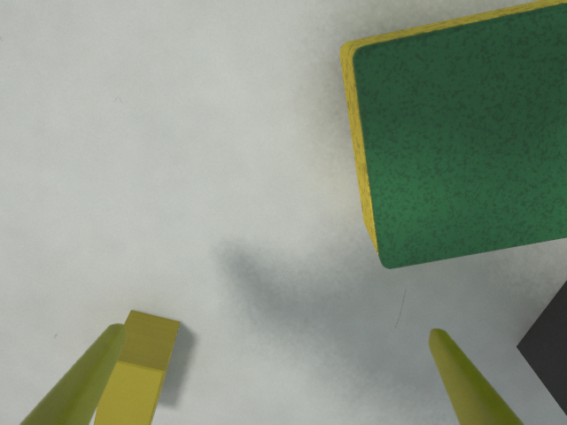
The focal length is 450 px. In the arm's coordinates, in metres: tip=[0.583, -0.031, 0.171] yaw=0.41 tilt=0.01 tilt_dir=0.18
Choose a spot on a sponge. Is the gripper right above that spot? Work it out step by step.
Sponge: at (462, 133)
Where the gripper would land: (277, 214)
Offset right in the image ~ 0.056 m
Offset up in the image ~ 0.044 m
Image right, in the arm's axes = (cos(yaw), sin(yaw)) = (cos(0.41), sin(0.41)) = (0.917, 0.399)
Image up, in the arm's axes = (-sin(yaw), cos(yaw)) = (-0.399, 0.917)
Move = offset right * image right + offset up * image up = 0.056 * (0.917, 0.399) + 0.044 * (-0.399, 0.917) = (0.034, 0.063) m
Target = tip + move = (0.583, -0.031) + (0.034, 0.063) = (0.617, 0.032) m
Length of the move = sqrt(0.034**2 + 0.063**2) = 0.072 m
Lined up (within 0.02 m)? 0.072 >= 0.02, so no
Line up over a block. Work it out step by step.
Block: at (138, 371)
Where the gripper would land: (277, 214)
Offset right in the image ~ -0.054 m
Offset up in the image ~ -0.053 m
Image right, in the arm's axes = (cos(yaw), sin(yaw)) = (cos(0.41), sin(0.41)) = (0.917, 0.399)
Image up, in the arm's axes = (-sin(yaw), cos(yaw)) = (-0.399, 0.917)
Move = offset right * image right + offset up * image up = -0.054 * (0.917, 0.399) + (-0.053) * (-0.399, 0.917) = (-0.028, -0.070) m
Target = tip + move = (0.583, -0.031) + (-0.028, -0.070) = (0.555, -0.101) m
Length of the move = sqrt((-0.028)**2 + (-0.070)**2) = 0.075 m
Already lined up (within 0.02 m)? 0.075 >= 0.02, so no
